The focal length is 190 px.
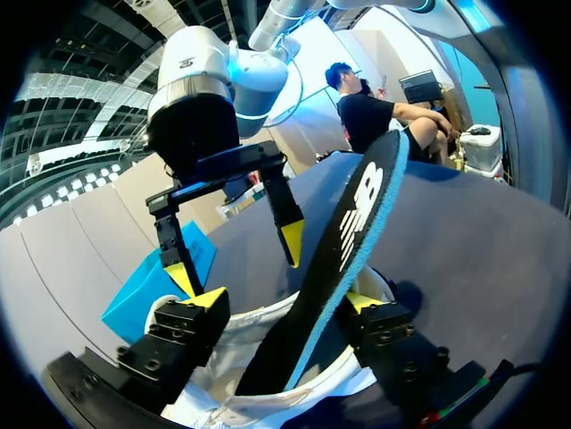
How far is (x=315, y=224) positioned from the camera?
41.8cm

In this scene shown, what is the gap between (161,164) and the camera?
2122mm

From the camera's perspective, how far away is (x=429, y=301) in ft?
0.46

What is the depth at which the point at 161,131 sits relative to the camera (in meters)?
0.09

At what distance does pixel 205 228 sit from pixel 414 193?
2.53m

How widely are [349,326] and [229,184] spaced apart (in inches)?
64.68

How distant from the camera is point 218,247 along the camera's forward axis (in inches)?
26.25

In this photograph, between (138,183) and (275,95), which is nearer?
(275,95)

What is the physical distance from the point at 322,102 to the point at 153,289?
2.04m

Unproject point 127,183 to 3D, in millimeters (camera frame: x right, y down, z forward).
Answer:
(-1982, -444, 1746)

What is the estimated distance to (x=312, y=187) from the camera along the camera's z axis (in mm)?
638

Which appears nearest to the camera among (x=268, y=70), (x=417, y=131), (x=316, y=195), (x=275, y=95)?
(x=268, y=70)

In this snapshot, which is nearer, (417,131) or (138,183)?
(417,131)

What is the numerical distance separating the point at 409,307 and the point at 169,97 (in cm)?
27.3

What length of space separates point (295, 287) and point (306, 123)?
6.175ft

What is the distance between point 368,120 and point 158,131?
117.5 cm

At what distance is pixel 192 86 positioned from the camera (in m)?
0.09

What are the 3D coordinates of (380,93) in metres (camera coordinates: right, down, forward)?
(0.707, -0.918, 1.024)

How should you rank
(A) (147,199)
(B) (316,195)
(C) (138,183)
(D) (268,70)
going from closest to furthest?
(A) (147,199) < (D) (268,70) < (B) (316,195) < (C) (138,183)

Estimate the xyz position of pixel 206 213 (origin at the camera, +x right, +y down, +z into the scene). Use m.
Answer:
(-1.046, -0.077, 2.407)

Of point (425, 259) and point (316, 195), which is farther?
point (316, 195)

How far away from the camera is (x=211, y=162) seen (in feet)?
0.48

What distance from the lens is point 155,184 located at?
2.04 m
